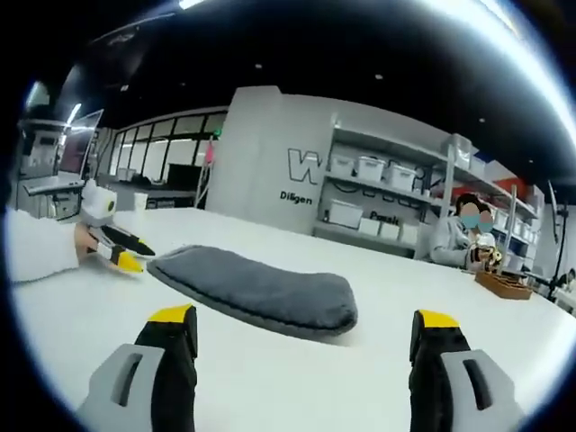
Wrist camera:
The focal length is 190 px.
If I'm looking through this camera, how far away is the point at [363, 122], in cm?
approximately 241.9 centimeters
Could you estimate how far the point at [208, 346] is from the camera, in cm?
approximately 16.5 centimeters
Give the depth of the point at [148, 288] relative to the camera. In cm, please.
approximately 21.9 centimeters
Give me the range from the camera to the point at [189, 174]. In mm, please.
approximately 3207 millimeters
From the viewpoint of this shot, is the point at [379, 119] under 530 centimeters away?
yep
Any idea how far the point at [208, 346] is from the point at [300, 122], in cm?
approximately 291.5 centimeters
